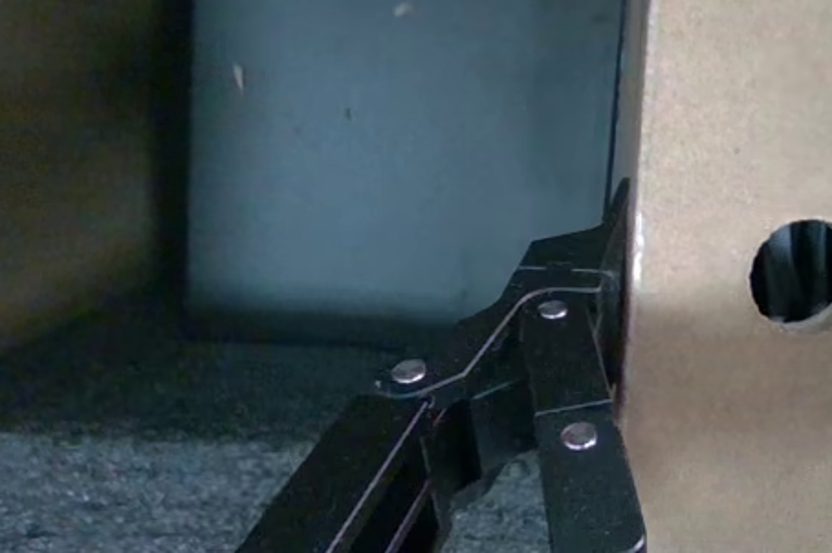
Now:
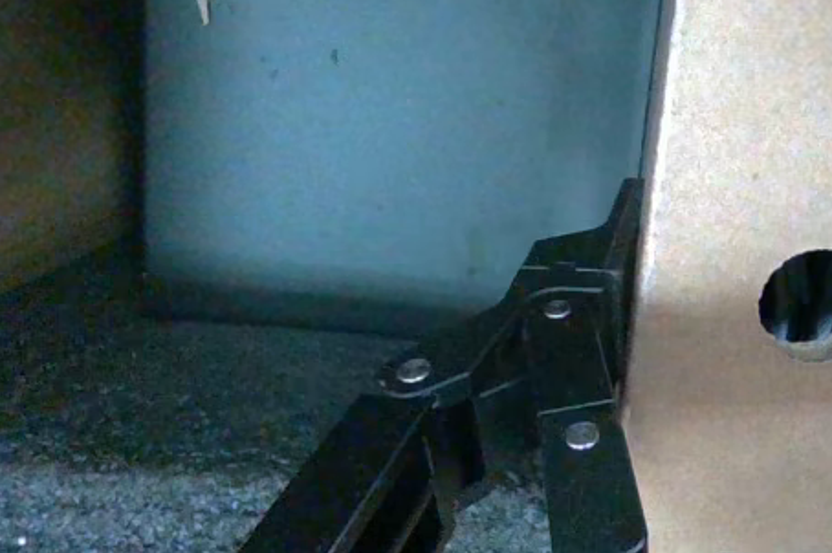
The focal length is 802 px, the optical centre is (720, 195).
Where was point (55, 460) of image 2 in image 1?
[131, 433]
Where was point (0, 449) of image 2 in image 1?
[87, 427]
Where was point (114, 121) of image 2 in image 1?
[162, 174]
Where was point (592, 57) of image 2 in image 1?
[561, 106]
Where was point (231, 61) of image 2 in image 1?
[261, 119]
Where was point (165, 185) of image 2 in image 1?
[204, 226]
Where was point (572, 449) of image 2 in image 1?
on the gripper
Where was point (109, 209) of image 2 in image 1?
[154, 249]
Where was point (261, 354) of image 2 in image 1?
[285, 364]
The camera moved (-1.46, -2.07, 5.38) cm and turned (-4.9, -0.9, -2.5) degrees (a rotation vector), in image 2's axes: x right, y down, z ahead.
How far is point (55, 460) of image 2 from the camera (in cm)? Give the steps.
Match in image 1: (131, 433)
Lens distortion: too large to triangulate
Depth by eye ≈ 19.3 cm
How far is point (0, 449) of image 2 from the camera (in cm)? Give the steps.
Match in image 1: (87, 427)
Lens distortion: too large to triangulate
Depth by eye ≈ 19.4 cm
